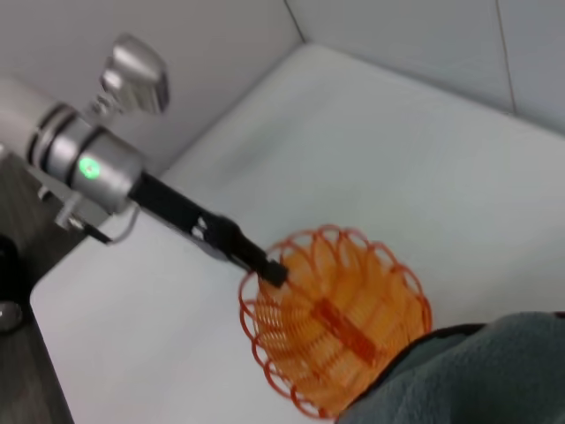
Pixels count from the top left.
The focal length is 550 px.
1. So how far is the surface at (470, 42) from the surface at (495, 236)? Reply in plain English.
About 0.178 m apart.
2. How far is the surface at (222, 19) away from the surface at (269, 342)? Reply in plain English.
0.415 m
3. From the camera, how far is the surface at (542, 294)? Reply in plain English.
0.438 m from the camera.
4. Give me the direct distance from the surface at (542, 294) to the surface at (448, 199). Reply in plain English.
Close to 0.113 m.
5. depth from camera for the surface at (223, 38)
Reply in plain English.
0.691 m, roughly.
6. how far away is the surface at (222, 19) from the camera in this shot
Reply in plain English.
Roughly 0.674 m.
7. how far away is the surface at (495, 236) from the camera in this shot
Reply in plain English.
0.471 m or so.
